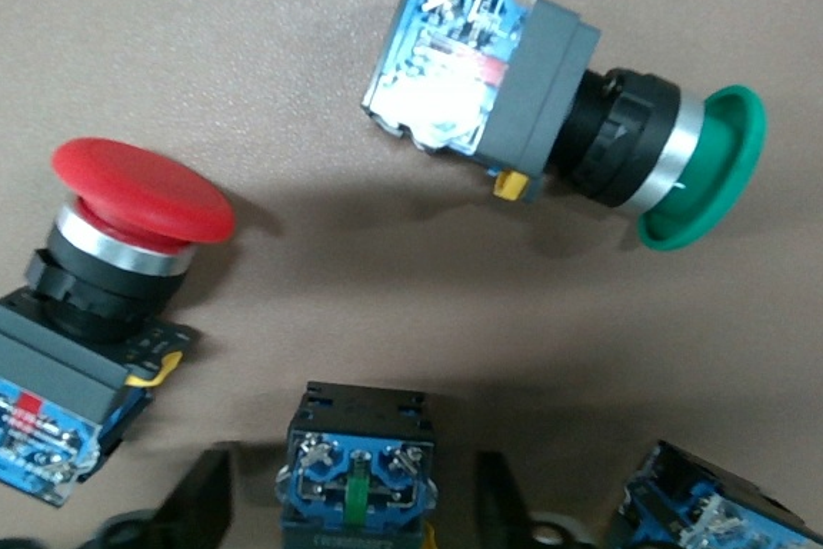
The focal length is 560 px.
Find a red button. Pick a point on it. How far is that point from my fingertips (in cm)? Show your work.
Where the fingertips would meet: at (352, 474), depth ≈ 16.4 cm
Red button: at (136, 190), depth ≈ 11.1 cm
Ahead = object depth − fingertip depth = 11.1 − 16.4 = -5.3 cm
Right of the fingertips ≈ -4.0 cm
Down from the fingertips ≈ -7.7 cm
Straight-line distance = √(ahead² + right² + down²) = √((-5.3)² + (-4.0)² + (-7.7)²) = 10.2 cm
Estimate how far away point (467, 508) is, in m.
0.16
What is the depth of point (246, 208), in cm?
14.3
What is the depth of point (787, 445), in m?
0.16
